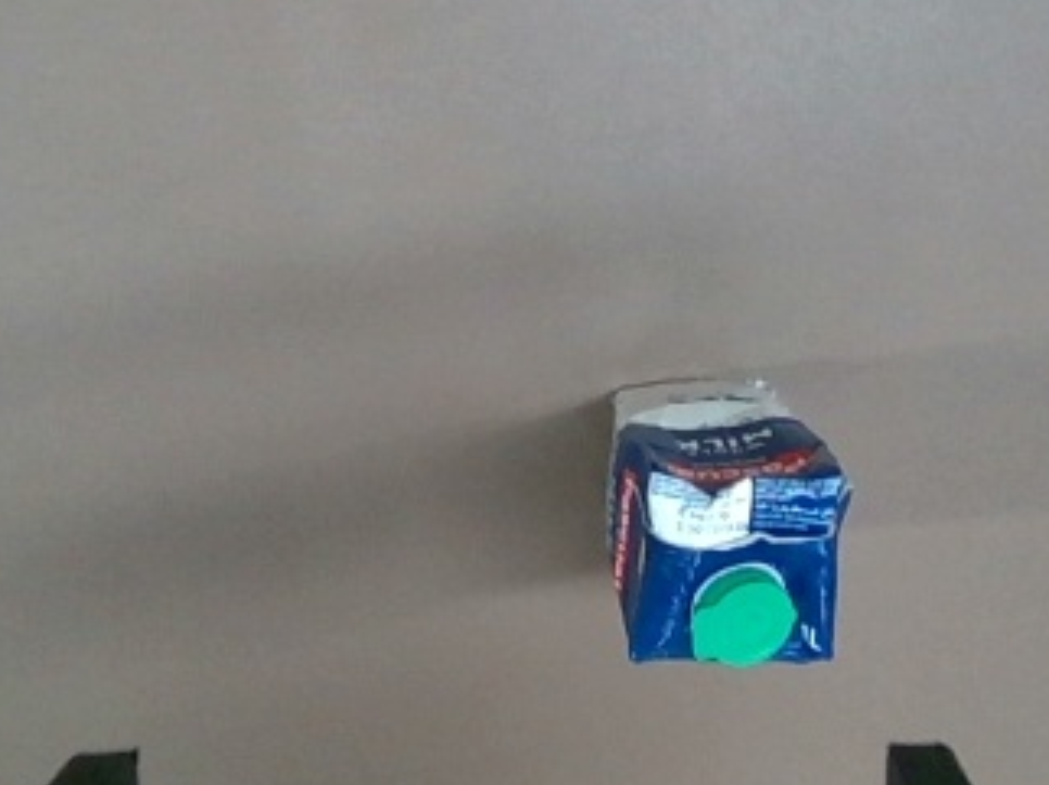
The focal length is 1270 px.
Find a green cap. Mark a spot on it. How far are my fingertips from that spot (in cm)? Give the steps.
Where the fingertips would meet: pixel (514, 767), depth ≈ 16.4 cm
Green cap: pixel (744, 613), depth ≈ 40.1 cm
Forward = object depth - fingertip depth = 40.1 - 16.4 = 23.7 cm
Right of the fingertips ≈ 5.7 cm
Down from the fingertips ≈ 3.8 cm
Distance = √(forward² + right² + down²) = √(23.7² + 5.7² + 3.8²) = 24.7 cm
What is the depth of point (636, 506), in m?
0.424
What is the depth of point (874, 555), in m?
0.602
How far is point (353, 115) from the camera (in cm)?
57.8
